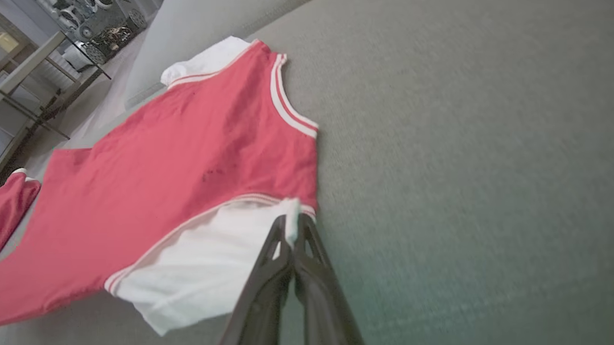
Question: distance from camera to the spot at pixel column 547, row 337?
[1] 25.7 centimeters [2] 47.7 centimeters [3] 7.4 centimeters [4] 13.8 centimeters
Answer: 4

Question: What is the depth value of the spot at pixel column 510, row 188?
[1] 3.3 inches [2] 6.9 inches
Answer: 2

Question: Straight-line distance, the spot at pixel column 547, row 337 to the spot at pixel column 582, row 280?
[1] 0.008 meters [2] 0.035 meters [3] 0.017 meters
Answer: 2

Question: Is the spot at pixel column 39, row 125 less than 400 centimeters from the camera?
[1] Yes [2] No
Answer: 1

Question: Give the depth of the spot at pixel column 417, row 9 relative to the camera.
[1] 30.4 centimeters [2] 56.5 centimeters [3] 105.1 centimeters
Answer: 1

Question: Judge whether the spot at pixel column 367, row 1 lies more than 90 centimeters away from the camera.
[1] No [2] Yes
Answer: 1

